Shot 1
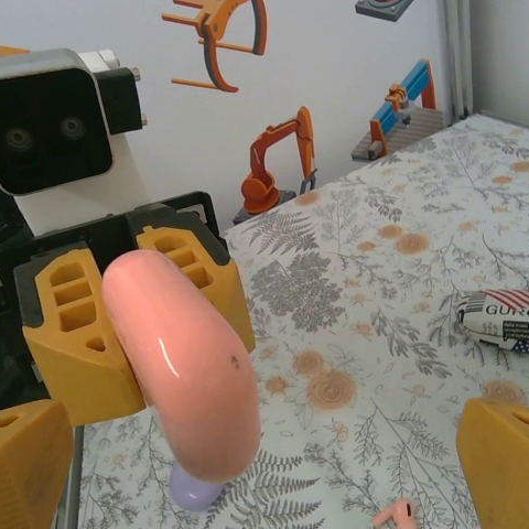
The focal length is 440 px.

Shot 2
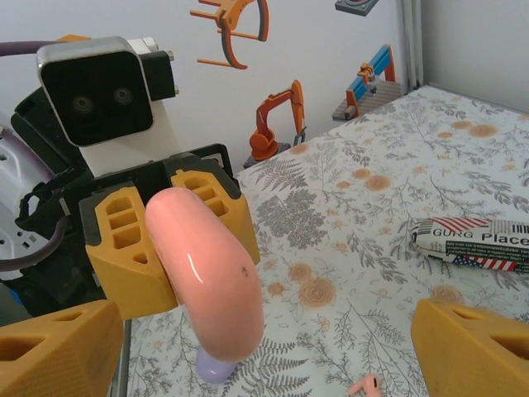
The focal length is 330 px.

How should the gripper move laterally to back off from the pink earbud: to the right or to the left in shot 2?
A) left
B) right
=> A)
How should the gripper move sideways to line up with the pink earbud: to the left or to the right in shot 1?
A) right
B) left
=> A)
